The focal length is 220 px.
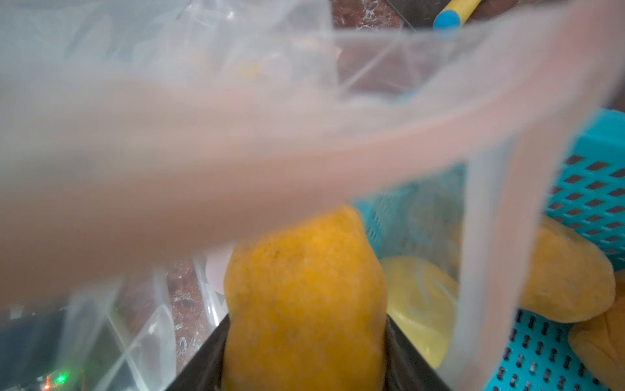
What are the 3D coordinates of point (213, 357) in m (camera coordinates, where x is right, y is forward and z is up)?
(-0.026, 0.063, -0.043)

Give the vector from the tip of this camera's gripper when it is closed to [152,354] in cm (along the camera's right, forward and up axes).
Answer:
(-18.0, 16.2, -12.2)

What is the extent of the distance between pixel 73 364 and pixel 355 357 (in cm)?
38.1

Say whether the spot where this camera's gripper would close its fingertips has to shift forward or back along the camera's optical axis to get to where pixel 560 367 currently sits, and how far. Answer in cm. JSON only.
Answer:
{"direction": "forward", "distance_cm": 7.3}

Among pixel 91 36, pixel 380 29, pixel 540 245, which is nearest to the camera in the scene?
pixel 540 245

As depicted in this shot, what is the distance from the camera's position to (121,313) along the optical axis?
0.280 meters

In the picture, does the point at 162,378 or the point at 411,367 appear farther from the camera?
the point at 162,378

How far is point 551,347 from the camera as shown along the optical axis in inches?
6.77

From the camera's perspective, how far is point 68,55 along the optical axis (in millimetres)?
359

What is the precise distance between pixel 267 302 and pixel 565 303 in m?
0.193

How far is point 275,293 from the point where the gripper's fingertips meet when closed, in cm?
3.7

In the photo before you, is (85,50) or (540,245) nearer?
(540,245)

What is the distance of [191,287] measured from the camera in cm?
26.4

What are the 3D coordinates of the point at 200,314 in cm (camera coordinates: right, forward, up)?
(-12.1, 25.4, -12.7)

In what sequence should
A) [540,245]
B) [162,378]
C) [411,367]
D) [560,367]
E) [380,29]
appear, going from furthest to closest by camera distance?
[380,29] > [162,378] > [560,367] > [540,245] > [411,367]

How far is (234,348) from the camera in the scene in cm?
6.6

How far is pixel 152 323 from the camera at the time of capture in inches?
10.51

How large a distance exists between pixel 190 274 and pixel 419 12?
0.407m

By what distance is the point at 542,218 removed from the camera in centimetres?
15.4

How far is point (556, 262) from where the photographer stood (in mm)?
139

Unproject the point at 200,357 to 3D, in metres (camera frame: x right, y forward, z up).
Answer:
(-0.030, 0.062, -0.043)

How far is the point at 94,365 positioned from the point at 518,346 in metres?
0.443

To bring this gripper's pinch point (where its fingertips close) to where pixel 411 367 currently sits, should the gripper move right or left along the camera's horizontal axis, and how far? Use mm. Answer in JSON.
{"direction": "right", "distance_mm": 29}

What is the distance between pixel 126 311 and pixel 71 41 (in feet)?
1.334

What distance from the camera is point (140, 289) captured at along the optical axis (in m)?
0.282

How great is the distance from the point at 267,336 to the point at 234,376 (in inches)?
0.60
